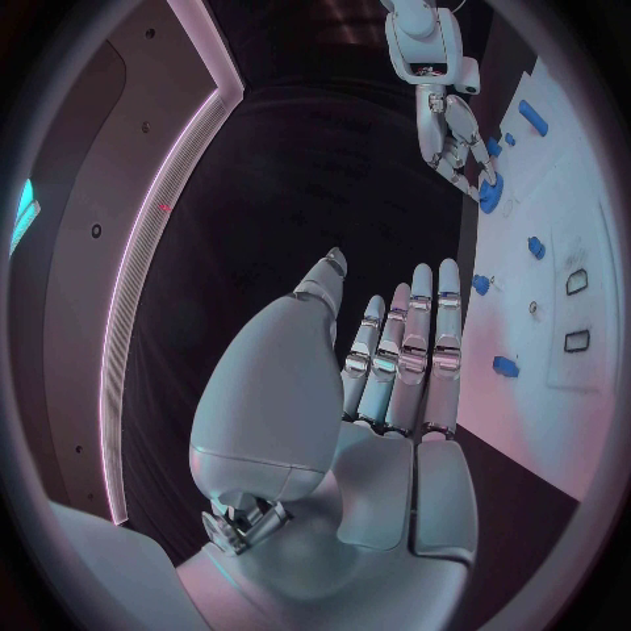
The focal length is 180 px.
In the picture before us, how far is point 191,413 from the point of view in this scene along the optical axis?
0.602 m

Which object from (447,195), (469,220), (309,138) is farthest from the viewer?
(309,138)

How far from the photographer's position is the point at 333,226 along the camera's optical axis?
1.982ft

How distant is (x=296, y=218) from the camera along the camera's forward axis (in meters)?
0.642

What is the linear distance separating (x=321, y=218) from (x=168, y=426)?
3.346 ft

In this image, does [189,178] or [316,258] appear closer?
[316,258]

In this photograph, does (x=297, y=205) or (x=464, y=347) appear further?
(x=297, y=205)

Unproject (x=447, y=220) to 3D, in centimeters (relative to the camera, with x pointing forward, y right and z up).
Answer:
(51.9, 48.3, 28.6)

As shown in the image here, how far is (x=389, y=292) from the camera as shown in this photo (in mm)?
527

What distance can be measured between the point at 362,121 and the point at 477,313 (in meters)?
0.923

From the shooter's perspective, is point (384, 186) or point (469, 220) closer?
point (469, 220)

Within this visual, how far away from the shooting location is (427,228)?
528 mm

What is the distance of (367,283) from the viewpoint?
547mm

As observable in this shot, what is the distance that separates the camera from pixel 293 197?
662 millimetres

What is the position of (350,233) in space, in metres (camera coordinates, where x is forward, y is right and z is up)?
(0.586, 0.113, 0.230)

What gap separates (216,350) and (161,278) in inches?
24.02

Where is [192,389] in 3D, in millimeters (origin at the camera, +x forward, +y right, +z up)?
(618, -533, -252)

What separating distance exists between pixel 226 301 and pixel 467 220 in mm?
775

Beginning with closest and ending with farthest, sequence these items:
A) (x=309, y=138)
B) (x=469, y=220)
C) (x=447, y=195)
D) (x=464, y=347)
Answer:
(x=464, y=347), (x=469, y=220), (x=447, y=195), (x=309, y=138)

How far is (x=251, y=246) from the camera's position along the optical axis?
2.181 ft

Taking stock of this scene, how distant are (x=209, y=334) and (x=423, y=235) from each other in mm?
865

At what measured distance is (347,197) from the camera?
611mm

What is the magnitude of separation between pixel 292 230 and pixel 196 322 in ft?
1.696
